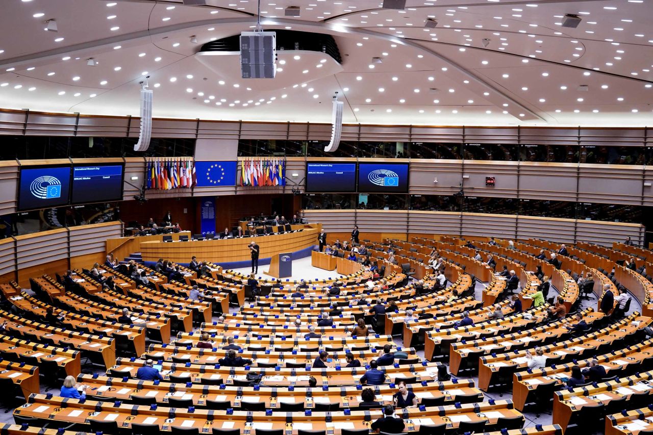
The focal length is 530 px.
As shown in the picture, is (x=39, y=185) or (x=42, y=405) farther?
(x=39, y=185)

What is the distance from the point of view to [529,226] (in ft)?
94.0

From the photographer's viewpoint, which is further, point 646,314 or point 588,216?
point 588,216

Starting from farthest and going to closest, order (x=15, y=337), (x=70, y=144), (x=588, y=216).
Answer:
(x=588, y=216)
(x=70, y=144)
(x=15, y=337)

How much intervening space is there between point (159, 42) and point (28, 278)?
38.4 feet

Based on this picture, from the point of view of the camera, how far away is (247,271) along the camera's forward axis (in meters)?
24.3

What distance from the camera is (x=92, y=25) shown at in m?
11.9

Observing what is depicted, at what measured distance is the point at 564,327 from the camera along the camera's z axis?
43.2ft

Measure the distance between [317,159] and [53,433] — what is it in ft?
77.0

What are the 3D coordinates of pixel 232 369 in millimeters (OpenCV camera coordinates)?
(-1835, 2980, 10336)

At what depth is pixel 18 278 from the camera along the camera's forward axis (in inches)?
794

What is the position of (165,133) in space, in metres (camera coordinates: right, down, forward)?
(-8.09, -4.19, 26.41)

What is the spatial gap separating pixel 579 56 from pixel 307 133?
17.6m

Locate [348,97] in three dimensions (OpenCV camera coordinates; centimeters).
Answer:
(104, -565, 2475)

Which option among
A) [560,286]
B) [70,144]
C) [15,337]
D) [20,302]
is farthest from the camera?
[70,144]

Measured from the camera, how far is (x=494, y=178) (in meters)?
29.4

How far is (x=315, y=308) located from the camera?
15.6 metres

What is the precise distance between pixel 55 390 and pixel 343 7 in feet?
35.8

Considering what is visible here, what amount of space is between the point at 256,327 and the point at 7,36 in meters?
8.58

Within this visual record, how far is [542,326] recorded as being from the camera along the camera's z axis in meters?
13.7

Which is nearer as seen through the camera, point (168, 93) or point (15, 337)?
point (15, 337)

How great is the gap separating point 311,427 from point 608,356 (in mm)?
6817

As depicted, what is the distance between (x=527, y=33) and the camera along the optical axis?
13.1 m
